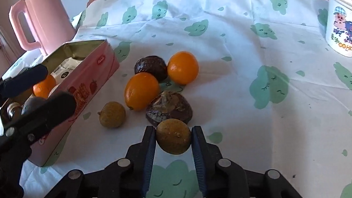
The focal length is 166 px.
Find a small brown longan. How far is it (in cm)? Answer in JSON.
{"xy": [173, 136], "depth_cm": 10.8}
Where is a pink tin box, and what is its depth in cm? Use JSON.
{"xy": [89, 75], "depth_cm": 19.8}
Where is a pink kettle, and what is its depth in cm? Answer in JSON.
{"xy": [42, 16], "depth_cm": 33.7}
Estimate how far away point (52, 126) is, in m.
0.079
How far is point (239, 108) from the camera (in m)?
0.150
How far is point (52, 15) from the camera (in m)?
0.359
